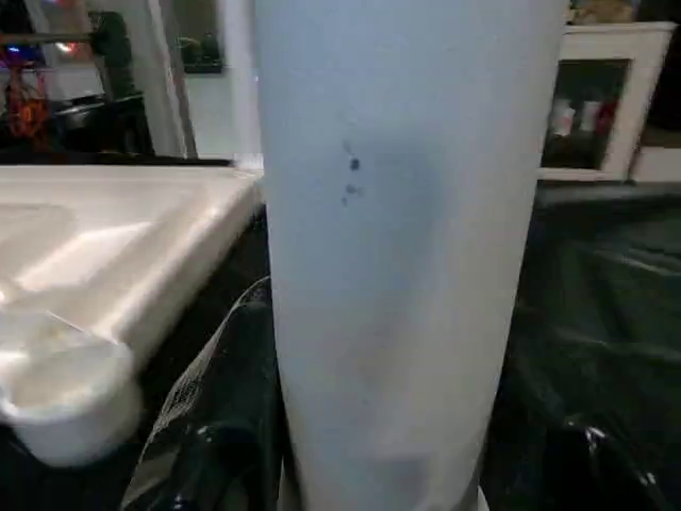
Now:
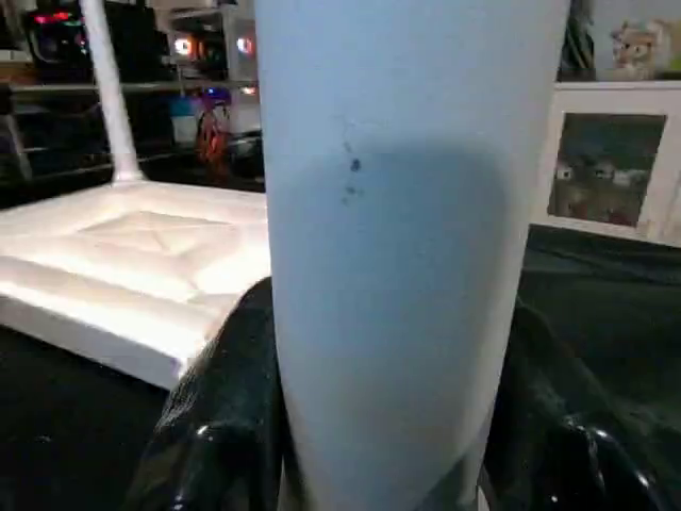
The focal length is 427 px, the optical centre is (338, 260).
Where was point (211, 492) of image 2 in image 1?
on the gripper
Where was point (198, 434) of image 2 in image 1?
on the gripper
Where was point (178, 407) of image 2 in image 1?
on the gripper
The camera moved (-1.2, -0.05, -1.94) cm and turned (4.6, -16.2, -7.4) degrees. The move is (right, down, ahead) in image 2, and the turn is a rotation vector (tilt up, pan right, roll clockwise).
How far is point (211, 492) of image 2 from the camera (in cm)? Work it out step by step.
Match in image 1: it moves with the camera, so can't triangulate
Estimated depth ~ 5.0 cm
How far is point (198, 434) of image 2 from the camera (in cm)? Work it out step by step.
Match in image 1: it moves with the camera, so can't triangulate
Estimated depth ~ 5.5 cm
